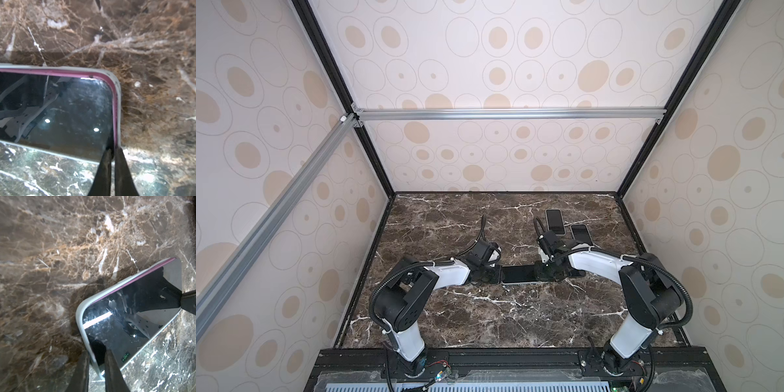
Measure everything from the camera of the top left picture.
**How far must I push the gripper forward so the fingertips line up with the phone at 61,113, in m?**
0.015 meters

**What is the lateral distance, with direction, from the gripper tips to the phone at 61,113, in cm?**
Left by 3.9 centimeters

